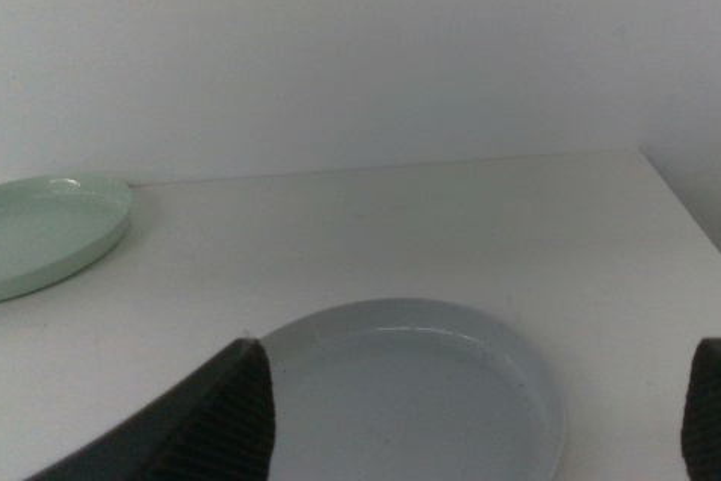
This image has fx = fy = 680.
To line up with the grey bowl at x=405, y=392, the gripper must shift left.
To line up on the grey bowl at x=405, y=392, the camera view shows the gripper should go down.
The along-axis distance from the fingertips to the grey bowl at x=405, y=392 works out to 212 millimetres.
